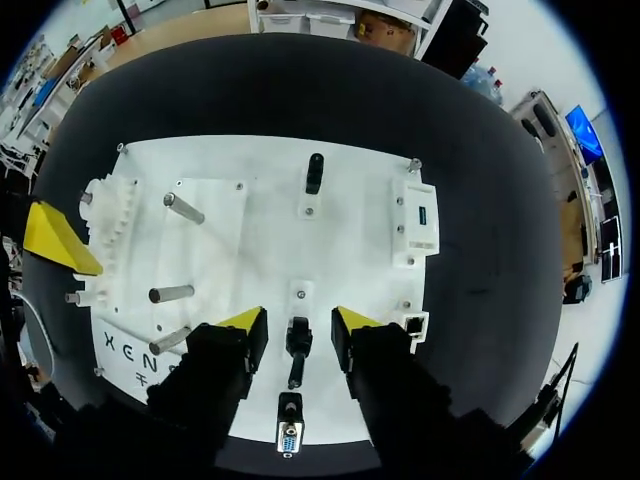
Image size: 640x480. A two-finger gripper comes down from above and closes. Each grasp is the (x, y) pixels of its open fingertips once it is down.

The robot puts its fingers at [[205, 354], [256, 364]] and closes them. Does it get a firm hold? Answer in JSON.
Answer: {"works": false, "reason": "misses"}

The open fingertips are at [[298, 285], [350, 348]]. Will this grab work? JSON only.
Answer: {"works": false, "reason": "slips"}

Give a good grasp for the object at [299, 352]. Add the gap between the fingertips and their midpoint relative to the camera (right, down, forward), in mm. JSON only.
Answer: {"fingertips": [[268, 343], [328, 342]], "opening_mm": 35, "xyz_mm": [-6, 64, 111]}

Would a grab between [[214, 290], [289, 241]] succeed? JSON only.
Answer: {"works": false, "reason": "misses"}

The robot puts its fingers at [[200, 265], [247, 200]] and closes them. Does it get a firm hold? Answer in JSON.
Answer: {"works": false, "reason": "misses"}

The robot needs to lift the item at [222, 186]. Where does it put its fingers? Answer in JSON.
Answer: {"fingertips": [[185, 159], [205, 237]]}

